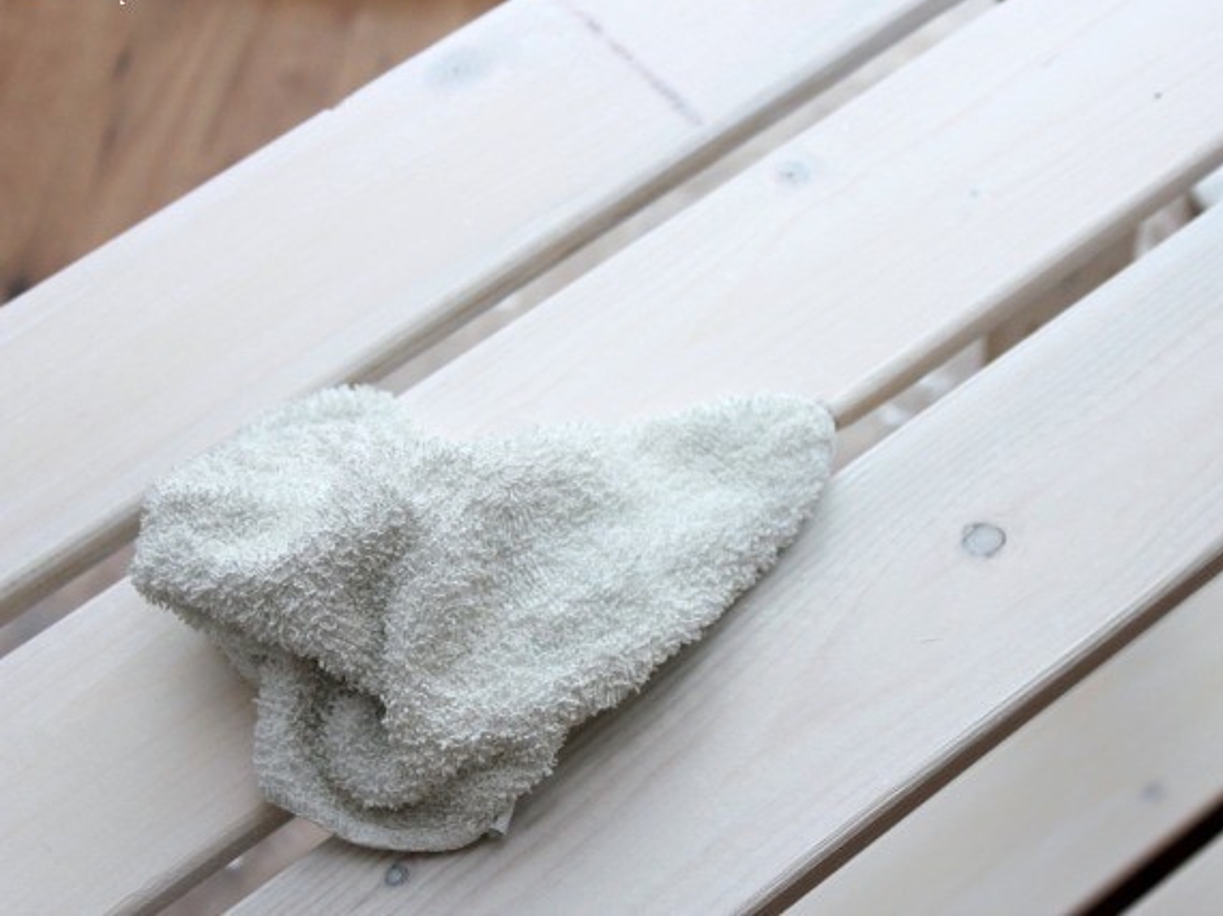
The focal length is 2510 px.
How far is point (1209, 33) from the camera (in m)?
0.809
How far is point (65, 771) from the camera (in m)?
0.727
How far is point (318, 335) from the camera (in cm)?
78.3
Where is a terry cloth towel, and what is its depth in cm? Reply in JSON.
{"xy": [460, 588], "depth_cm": 71.5}
